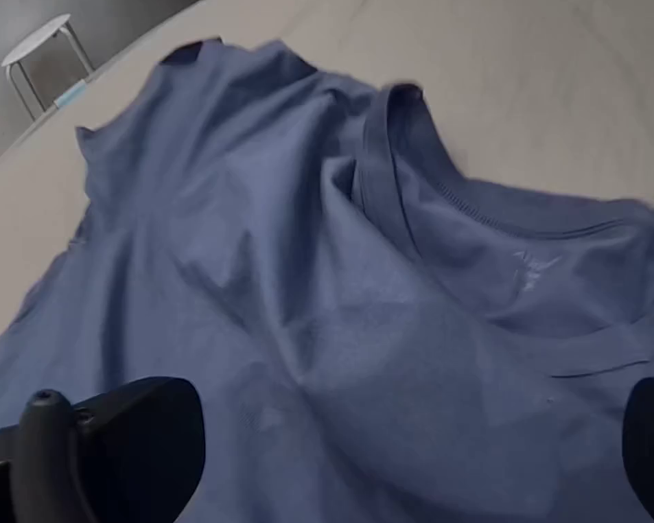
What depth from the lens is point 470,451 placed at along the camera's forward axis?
124mm

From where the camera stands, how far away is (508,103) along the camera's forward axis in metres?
0.227

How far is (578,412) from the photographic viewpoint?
0.118 metres

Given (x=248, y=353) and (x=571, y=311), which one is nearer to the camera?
(x=571, y=311)

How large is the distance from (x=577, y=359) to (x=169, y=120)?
0.304 m

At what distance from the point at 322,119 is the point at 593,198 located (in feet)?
0.509

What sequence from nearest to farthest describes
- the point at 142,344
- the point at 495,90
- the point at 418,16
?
the point at 142,344, the point at 495,90, the point at 418,16

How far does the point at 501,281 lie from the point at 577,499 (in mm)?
97

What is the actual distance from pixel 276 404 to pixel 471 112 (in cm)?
20.9

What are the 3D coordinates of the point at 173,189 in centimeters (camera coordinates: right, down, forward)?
(-10.1, -4.3, 24.2)

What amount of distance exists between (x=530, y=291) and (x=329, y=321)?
0.287ft

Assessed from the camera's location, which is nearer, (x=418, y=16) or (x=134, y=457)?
(x=134, y=457)

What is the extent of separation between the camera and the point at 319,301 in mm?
172

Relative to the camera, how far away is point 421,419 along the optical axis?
13.8 cm

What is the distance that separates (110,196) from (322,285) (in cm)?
18.1

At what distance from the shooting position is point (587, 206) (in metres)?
0.160

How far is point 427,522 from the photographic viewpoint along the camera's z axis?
120mm

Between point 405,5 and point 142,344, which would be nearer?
point 142,344

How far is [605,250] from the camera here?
0.141 m

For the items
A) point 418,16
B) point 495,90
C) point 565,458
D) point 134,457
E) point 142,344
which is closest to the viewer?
point 134,457

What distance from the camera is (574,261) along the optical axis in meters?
0.146

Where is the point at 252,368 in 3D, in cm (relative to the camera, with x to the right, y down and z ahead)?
(-3.4, 4.8, 17.1)

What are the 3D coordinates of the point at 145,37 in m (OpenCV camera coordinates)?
(-0.272, -0.294, 0.457)
